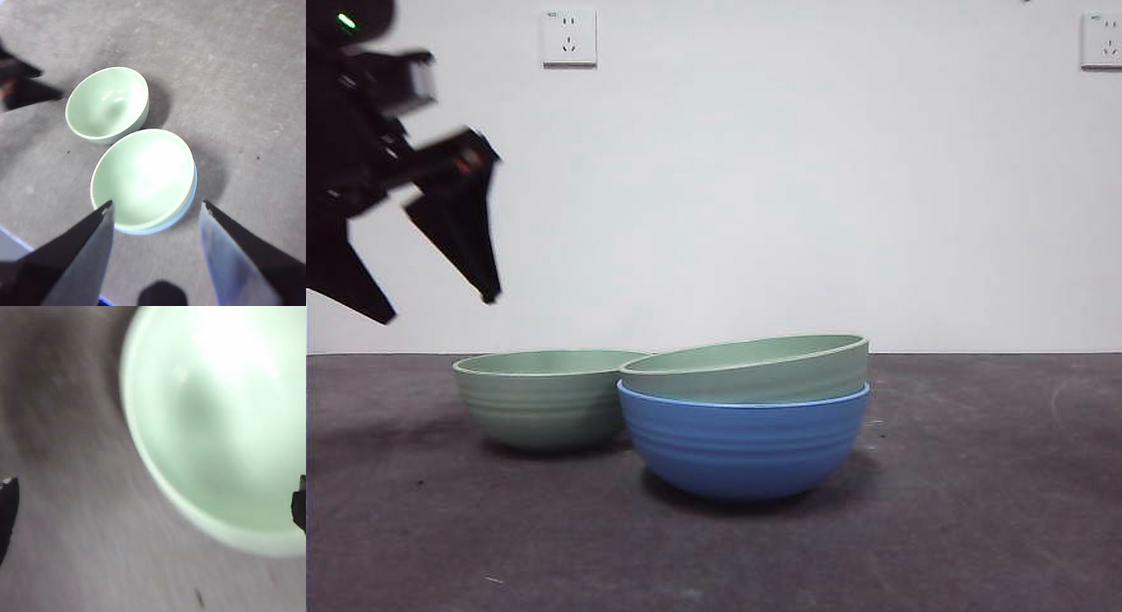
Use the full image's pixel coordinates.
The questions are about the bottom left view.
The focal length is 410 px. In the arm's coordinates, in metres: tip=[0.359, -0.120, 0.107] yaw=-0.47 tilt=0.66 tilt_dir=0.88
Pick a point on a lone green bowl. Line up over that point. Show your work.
Lone green bowl: at (251, 388)
Spot straight below the gripper: (129, 507)
Offset right in the image ≈ 0.074 m
Offset up in the image ≈ 0.070 m
Image right, in the arm's axes = (cos(yaw), sin(yaw)) = (cos(-0.47), sin(-0.47)) = (0.892, -0.453)
Image up, in the arm's axes = (-sin(yaw), cos(yaw)) = (0.453, 0.892)
Move = offset right × image right + offset up × image up = 0.074 × (0.892, -0.453) + 0.070 × (0.453, 0.892) = (0.098, 0.029) m
Goal = tip + move = (0.359, -0.120) + (0.098, 0.029) = (0.457, -0.091) m
Distance to move = √(0.098² + 0.029²) = 0.102 m
Already lined up (within 0.02 m)? 0.102 ≥ 0.02, so no
